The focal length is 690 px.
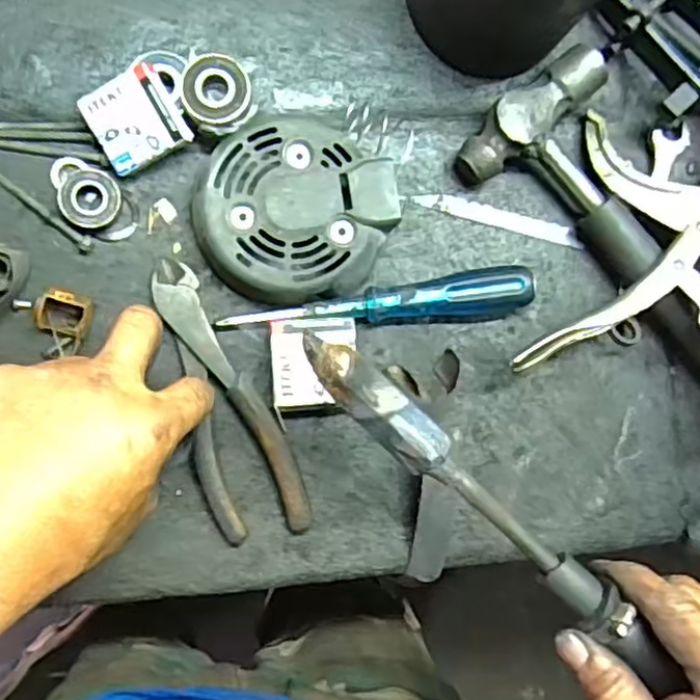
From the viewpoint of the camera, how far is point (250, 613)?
888mm

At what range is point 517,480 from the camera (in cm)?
44.0

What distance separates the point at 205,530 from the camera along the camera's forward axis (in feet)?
1.359

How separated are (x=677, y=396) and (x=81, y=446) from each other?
375mm

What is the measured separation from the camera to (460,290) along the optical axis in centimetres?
42.0

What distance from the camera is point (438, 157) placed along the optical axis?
0.452 m

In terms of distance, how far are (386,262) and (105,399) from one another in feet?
0.691

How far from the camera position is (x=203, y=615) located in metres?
0.870

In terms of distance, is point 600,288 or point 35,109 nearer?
point 35,109

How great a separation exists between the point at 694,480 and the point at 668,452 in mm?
25

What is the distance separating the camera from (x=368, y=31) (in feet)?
1.456

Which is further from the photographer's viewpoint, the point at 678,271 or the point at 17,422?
the point at 678,271

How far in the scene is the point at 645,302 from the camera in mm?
417

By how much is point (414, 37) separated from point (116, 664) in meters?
0.487

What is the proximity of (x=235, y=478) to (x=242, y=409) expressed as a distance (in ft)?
0.151

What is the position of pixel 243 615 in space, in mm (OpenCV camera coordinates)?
(-137, 341, 885)

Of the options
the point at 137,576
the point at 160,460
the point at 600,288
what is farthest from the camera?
the point at 600,288

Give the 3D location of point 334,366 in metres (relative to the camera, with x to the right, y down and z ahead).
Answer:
(-0.007, 0.008, 0.327)

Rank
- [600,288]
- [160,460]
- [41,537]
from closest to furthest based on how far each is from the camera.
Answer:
1. [41,537]
2. [160,460]
3. [600,288]

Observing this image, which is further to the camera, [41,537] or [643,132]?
[643,132]

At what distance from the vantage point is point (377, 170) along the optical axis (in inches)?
16.12

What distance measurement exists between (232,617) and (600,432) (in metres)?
0.605

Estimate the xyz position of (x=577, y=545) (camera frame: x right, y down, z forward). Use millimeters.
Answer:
(147, 126, 444)
